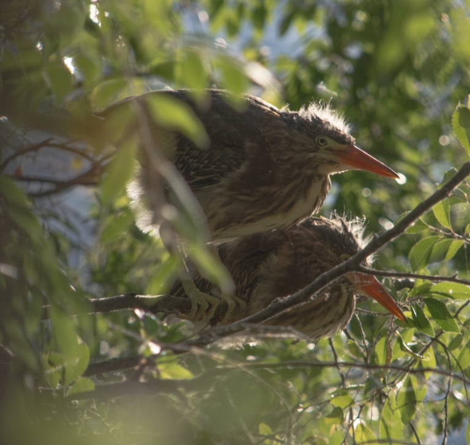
the green heron chick located at (245, 165) camera range (centimetres) = 67
longest side of the green leaf located at (119, 170) (centimetres) = 4
distance from camera to the green leaf located at (119, 170) (centimetres) = 40
